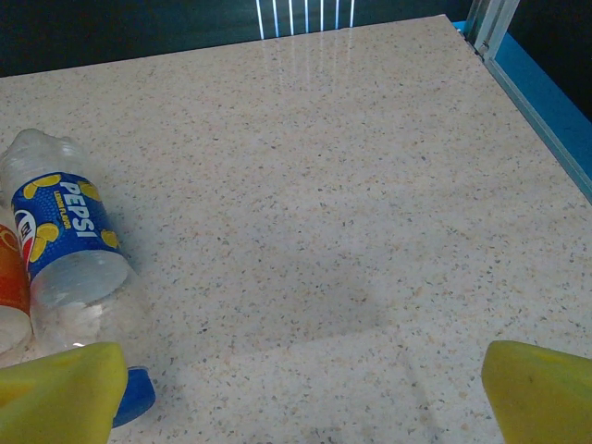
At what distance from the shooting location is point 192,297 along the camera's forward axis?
0.26 metres

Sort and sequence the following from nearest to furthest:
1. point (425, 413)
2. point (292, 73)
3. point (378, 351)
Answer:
point (425, 413) → point (378, 351) → point (292, 73)

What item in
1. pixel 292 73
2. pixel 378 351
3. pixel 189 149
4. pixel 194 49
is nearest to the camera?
pixel 378 351

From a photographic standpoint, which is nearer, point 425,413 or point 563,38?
point 425,413

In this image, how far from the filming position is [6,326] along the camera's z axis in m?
0.22

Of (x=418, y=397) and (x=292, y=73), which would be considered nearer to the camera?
(x=418, y=397)

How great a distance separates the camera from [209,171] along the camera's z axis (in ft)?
1.07

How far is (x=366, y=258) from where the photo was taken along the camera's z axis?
27.2 centimetres

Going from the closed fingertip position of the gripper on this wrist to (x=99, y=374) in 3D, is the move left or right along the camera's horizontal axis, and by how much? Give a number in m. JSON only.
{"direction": "left", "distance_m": 0.047}

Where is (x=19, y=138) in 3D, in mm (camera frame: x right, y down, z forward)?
(-208, -66, 269)

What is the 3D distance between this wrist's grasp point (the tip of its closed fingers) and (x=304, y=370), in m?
0.15

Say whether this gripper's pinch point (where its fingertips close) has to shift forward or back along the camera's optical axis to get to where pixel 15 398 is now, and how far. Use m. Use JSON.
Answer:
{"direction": "back", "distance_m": 0.029}

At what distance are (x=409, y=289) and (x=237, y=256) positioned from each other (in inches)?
5.09

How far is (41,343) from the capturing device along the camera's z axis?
0.21 m

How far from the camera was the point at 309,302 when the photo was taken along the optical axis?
0.837 ft

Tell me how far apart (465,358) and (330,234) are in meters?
0.12

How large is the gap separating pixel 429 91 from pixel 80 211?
33.8 cm

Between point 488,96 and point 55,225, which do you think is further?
point 488,96

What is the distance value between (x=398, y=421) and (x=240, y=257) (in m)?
0.15

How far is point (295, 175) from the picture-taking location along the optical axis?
319 millimetres

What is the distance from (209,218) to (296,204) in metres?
0.07

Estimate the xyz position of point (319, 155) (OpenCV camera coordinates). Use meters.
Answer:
(0.020, -0.064, 0.331)

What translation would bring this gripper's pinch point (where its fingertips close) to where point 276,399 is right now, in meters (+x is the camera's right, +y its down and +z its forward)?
(-0.014, 0.072, 0.129)

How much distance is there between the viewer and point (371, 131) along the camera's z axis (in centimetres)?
34.4

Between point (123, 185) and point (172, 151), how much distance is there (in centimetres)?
5.5

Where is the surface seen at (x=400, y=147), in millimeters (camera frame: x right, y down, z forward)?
(95, -72, 332)

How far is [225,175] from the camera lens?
32.3cm
